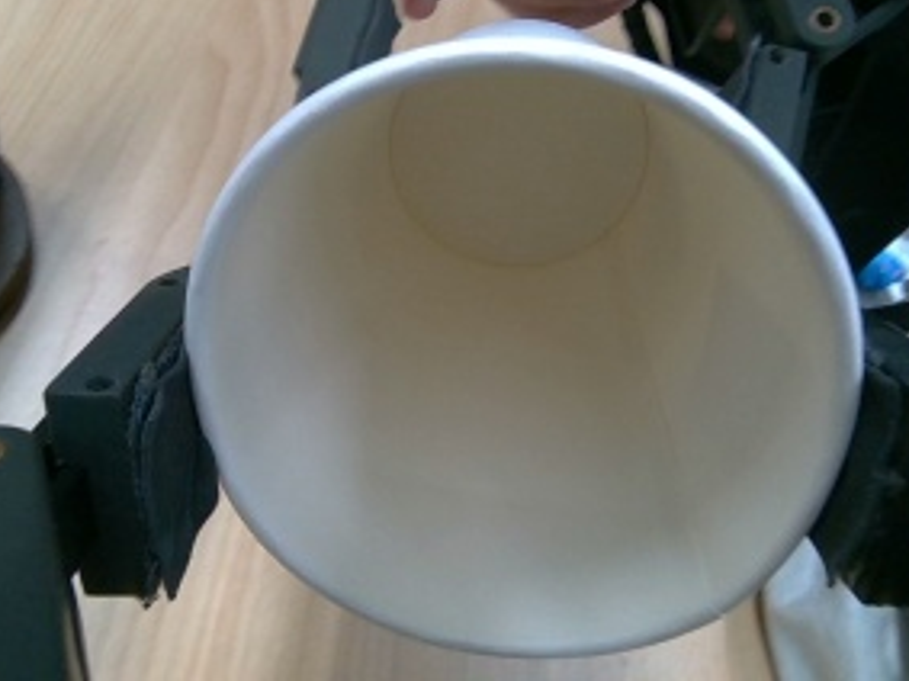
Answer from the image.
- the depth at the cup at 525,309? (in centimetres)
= 14.0
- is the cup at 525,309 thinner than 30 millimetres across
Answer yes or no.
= No
